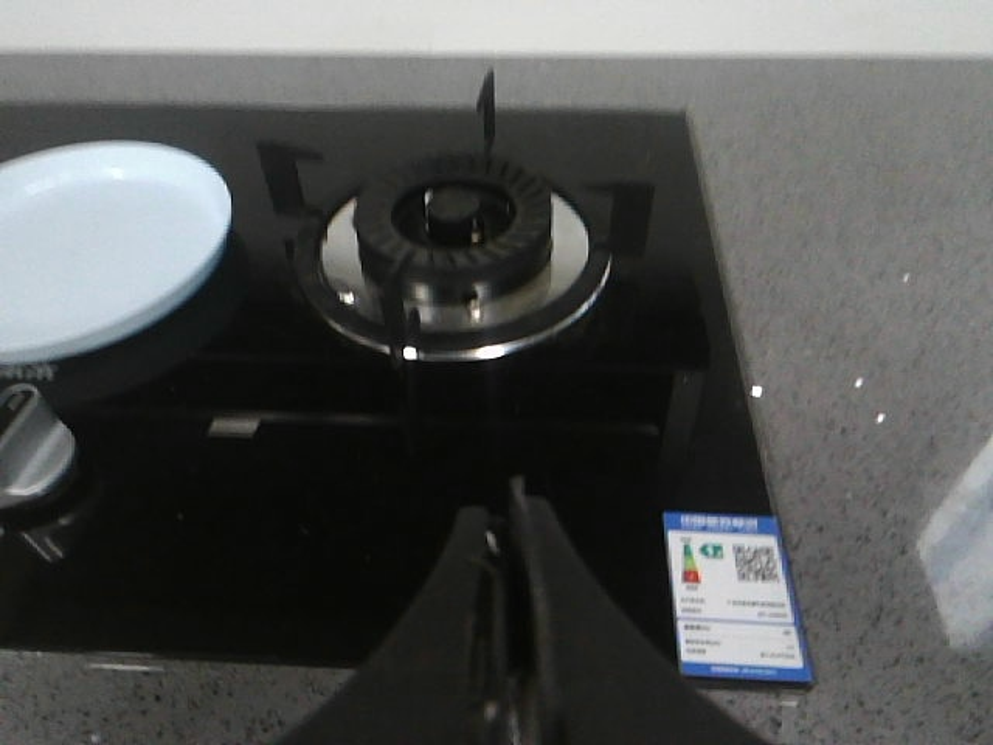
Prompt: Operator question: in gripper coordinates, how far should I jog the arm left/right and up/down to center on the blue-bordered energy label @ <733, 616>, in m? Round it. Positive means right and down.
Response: (+0.09, +0.12)

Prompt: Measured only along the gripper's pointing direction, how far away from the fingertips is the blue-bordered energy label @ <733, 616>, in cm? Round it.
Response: 14

